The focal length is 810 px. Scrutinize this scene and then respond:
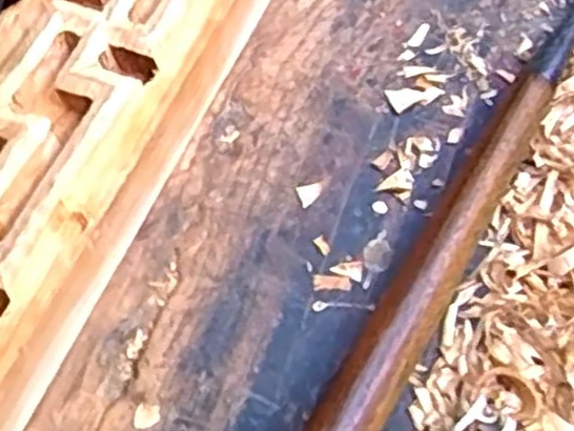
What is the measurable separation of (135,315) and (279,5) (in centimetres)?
12.6

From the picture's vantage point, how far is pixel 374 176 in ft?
0.846

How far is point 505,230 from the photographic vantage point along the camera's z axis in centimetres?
24.5

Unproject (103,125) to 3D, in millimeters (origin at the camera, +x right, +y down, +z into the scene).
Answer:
(-53, -26, 238)

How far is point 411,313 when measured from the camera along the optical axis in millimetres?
217

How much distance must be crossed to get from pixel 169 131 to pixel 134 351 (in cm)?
6.6

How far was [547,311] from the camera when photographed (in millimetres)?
230

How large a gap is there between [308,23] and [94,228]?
0.112m

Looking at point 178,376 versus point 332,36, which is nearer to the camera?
point 178,376

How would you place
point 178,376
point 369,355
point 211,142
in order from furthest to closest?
point 211,142 > point 178,376 > point 369,355

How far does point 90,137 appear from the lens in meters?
0.236

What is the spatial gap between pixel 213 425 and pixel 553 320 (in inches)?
3.92

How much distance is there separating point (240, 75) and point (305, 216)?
6.0cm

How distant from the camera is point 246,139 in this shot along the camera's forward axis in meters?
0.267

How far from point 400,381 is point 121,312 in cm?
8.5

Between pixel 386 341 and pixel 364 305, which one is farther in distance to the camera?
pixel 364 305

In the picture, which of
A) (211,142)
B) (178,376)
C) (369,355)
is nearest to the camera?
(369,355)

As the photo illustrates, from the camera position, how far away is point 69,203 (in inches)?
9.10

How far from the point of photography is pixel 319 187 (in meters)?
0.255

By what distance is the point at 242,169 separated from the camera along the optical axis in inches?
10.31

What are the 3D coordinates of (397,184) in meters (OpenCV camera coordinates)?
(0.035, -0.010, 0.255)

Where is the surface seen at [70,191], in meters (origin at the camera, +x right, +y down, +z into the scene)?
(-0.060, -0.007, 0.232)

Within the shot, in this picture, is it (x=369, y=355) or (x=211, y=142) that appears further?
(x=211, y=142)
